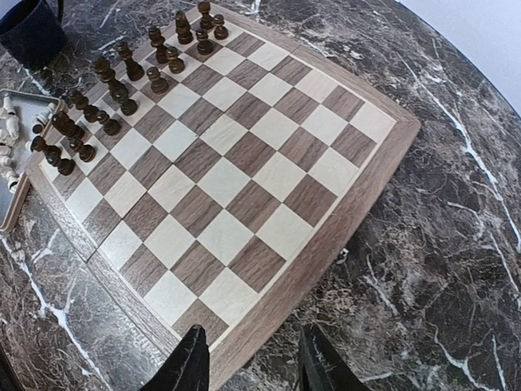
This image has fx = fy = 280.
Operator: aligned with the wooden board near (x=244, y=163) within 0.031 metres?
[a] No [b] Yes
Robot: [b]
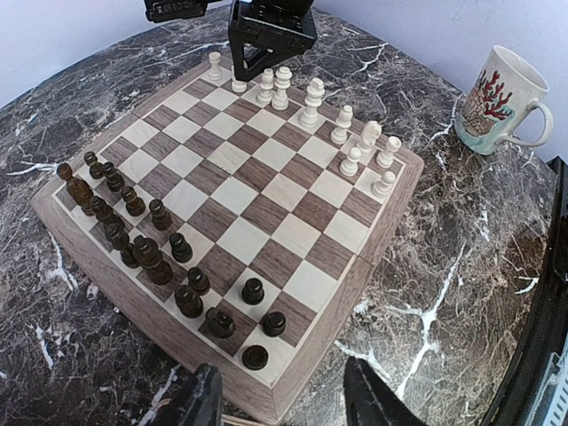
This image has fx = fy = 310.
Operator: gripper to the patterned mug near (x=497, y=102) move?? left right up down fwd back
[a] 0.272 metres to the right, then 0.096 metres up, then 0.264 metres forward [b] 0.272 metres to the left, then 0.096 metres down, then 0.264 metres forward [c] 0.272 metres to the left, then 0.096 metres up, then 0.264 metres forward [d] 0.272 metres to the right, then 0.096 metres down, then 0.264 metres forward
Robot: [a]
